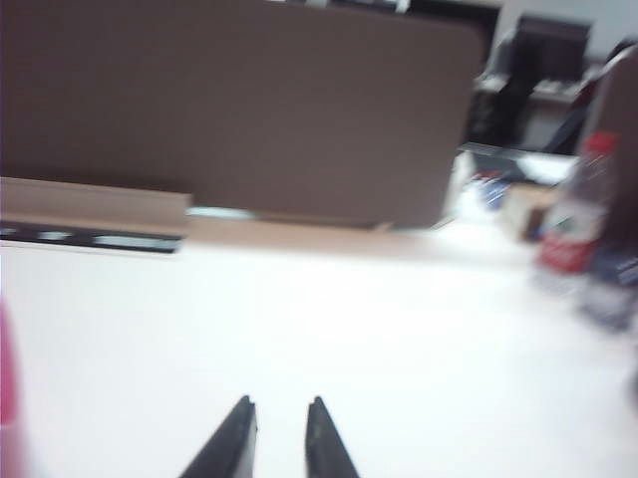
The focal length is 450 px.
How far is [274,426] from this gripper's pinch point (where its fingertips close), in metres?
0.327

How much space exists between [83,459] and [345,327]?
29.0 cm

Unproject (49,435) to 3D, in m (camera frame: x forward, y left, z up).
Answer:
(0.364, 0.221, -0.159)

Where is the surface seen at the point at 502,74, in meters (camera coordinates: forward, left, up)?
(3.274, -1.280, 1.175)

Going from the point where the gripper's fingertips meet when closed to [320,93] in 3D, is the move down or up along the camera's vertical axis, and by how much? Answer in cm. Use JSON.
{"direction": "up", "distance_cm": 24.7}

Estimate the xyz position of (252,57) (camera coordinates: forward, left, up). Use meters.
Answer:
(0.628, 0.099, 0.249)

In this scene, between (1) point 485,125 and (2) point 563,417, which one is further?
(1) point 485,125

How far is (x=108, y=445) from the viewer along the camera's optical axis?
362mm

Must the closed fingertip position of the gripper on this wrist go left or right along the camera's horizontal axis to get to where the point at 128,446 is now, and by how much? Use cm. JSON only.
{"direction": "left", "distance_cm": 14.8}

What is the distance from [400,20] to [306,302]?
0.398m

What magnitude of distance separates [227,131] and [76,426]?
1.451 ft

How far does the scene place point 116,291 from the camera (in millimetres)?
556

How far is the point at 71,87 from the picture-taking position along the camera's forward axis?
25.00 inches

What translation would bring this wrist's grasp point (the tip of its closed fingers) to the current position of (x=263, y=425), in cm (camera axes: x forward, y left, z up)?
(30.0, 4.4, -12.7)

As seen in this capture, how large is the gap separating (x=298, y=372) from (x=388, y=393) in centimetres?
9.1

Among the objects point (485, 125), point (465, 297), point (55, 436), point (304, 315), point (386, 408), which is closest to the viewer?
point (55, 436)

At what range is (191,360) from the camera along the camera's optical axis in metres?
0.459

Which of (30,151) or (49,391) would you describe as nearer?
(49,391)

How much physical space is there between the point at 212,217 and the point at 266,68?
10.82 inches

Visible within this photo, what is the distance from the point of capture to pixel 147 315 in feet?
1.701

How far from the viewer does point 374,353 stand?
1.638ft

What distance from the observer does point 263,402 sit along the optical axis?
419 millimetres

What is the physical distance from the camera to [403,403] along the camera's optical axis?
436 millimetres

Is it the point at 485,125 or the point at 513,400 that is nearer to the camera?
the point at 513,400

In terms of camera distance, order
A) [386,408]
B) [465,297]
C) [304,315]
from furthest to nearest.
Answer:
[465,297], [304,315], [386,408]

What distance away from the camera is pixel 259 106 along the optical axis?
0.663 metres

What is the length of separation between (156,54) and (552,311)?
25.38 inches
